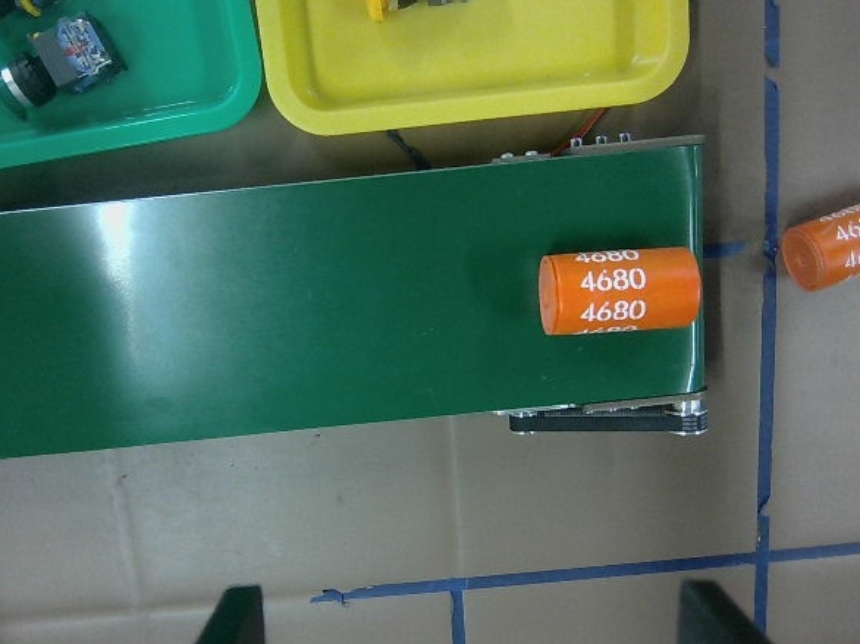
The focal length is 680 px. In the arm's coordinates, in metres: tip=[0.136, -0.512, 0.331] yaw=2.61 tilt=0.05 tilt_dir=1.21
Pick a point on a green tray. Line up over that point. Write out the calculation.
Green tray: pixel (194, 77)
Where the gripper would land: (434, 386)
Offset right in the picture ≈ -0.154 m
Offset up in the picture ≈ 0.198 m
Picture right, in the arm's axes = (cos(yaw), sin(yaw)) = (cos(2.61), sin(2.61)) = (-0.862, 0.507)
Picture up, in the arm's axes = (-sin(yaw), cos(yaw)) = (-0.507, -0.862)
Move = offset right * picture right + offset up * picture up = -0.154 * (-0.862, 0.507) + 0.198 * (-0.507, -0.862) = (0.032, -0.249) m
Target = tip + move = (0.136, -0.512) + (0.032, -0.249) = (0.168, -0.761) m
Distance to move = sqrt(0.032^2 + (-0.249)^2) = 0.251 m
Already lined up (within 0.02 m)? 0.251 >= 0.02, so no
